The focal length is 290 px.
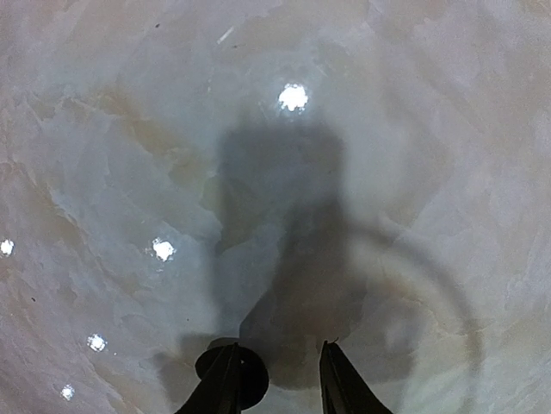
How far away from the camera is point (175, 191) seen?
0.288ft

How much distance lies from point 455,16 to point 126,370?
191 millimetres

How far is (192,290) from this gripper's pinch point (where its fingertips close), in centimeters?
3.8

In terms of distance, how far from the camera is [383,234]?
3.49 inches

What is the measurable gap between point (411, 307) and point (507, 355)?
75mm

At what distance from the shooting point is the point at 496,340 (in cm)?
9.8

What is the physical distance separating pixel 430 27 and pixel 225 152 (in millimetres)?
78

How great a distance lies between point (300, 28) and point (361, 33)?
0.019m

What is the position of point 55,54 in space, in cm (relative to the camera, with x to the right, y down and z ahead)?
(-8.3, -5.6, 7.8)

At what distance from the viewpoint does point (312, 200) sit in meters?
0.087

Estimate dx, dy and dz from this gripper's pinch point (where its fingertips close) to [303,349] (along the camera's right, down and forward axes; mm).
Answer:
(9, 0, 6)

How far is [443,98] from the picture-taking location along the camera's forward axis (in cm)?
7.9

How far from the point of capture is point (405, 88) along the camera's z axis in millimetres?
79

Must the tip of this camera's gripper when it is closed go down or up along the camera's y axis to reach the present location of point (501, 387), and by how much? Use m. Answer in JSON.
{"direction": "down", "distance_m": 0.046}

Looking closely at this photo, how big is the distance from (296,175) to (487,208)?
7.0 centimetres

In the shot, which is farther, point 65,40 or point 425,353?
point 425,353

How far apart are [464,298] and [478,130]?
0.062 m

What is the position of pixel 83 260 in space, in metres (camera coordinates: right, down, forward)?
(-0.074, 0.021, 0.094)

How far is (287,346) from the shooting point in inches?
3.89

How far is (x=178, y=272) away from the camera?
94mm

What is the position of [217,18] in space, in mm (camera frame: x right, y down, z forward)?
(-18, -57, 76)

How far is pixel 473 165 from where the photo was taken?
0.083 meters

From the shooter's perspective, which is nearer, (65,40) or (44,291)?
(65,40)

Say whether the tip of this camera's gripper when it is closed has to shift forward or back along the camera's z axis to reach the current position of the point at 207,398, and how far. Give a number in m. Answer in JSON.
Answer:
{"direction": "back", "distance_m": 0.032}
